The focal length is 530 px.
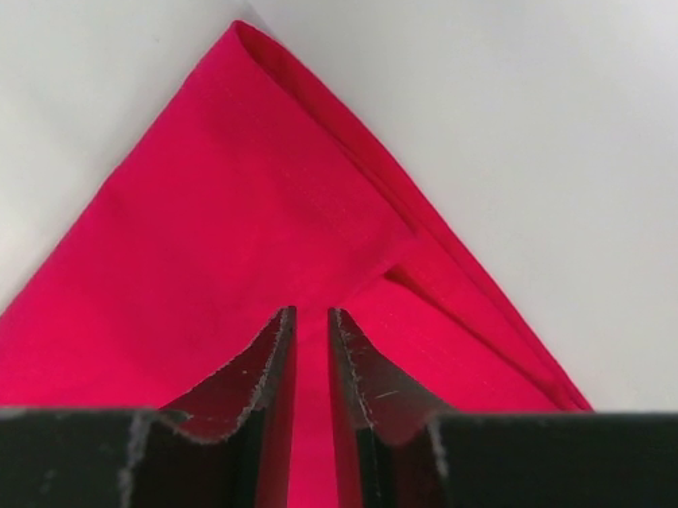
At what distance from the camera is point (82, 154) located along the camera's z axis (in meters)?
0.22

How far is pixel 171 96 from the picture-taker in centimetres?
20.6

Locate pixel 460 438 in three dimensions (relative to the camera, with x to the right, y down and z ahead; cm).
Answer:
(0.8, 1.2, 3.4)

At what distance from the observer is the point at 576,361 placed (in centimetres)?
22.9

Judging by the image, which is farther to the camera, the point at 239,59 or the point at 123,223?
the point at 123,223

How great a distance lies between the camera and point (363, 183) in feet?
0.66

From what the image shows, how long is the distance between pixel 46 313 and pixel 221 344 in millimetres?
88

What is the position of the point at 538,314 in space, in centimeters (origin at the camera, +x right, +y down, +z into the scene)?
(8.3, 2.5, 22.3)

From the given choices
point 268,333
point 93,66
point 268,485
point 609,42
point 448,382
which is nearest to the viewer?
point 268,485

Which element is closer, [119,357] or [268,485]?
[268,485]

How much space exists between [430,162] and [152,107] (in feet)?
0.37

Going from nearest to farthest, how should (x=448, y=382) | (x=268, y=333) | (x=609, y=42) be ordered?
(x=268, y=333), (x=609, y=42), (x=448, y=382)

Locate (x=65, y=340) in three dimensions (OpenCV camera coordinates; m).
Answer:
(-0.135, 0.042, 0.252)

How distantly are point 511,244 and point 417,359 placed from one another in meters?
0.07

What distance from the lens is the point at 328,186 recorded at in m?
0.20

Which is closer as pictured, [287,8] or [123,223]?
[287,8]

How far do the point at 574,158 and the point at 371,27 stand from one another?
0.287ft

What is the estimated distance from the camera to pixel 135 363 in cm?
25.3

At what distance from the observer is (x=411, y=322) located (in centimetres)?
22.6

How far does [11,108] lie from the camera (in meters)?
0.22

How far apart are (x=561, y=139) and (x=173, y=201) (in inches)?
5.99

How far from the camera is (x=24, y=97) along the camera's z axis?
215 millimetres
